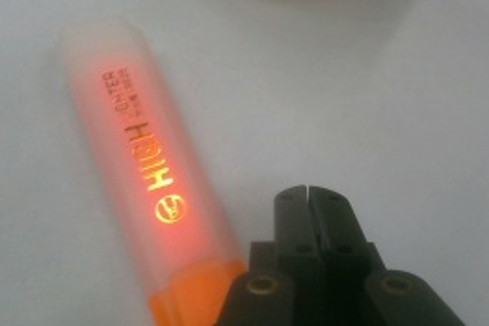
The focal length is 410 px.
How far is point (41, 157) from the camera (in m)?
0.112
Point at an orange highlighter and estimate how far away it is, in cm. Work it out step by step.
Pixel: (168, 211)
Endpoints: (107, 194), (196, 161)
Size in the image = sqrt((196 - 107)^2 + (194 - 161)^2) = 95 px
True size: about 2.5 cm
Depth = focal length * true size / size in the image = 410 * 2.5 / 95 = 10.8 cm
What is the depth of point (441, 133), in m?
0.144
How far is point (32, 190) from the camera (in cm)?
10.8
